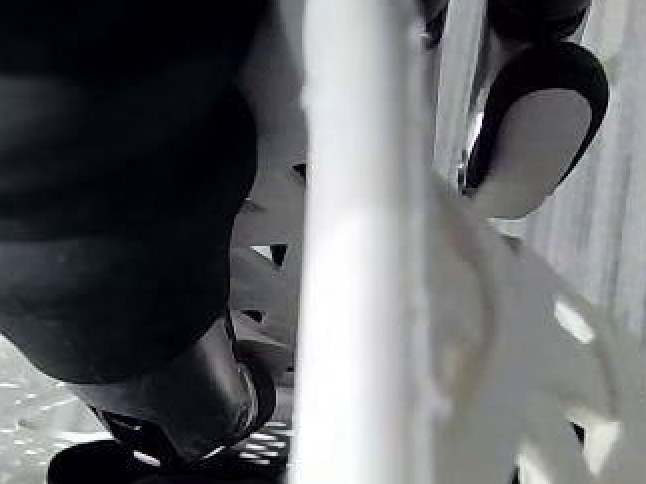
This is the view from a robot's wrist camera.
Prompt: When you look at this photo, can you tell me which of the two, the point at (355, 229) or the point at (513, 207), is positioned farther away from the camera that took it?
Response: point at (513, 207)

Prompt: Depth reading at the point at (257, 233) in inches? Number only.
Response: 3.4

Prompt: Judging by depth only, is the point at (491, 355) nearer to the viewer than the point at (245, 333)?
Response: Yes.

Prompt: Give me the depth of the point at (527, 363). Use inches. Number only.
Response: 2.9

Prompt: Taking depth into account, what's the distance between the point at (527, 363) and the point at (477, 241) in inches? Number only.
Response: 0.6

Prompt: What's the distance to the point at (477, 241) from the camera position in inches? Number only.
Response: 2.9

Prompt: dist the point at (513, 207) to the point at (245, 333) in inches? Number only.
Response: 2.5

